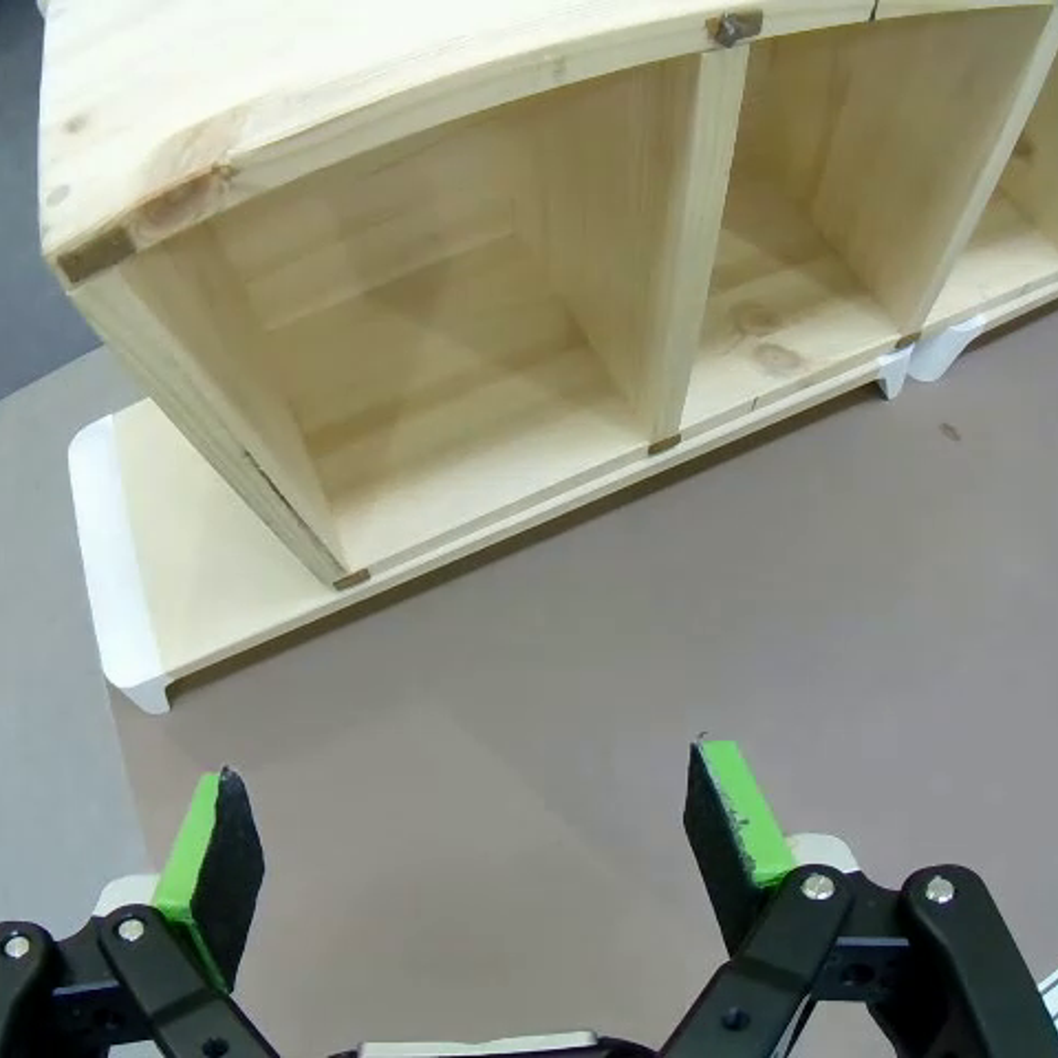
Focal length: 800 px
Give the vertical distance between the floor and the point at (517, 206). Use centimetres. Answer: About 9.6 cm
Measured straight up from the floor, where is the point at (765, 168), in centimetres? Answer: About 7.5 cm
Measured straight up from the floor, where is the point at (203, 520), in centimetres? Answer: About 4.8 cm
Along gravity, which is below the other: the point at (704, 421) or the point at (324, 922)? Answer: The point at (324, 922)
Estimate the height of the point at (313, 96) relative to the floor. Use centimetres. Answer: About 34.3 cm
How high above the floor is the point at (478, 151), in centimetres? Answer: About 15.2 cm
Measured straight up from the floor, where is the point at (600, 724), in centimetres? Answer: About 0.0 cm
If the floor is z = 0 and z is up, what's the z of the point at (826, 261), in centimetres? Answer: About 6.9 cm
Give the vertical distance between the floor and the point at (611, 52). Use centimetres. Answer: About 33.2 cm
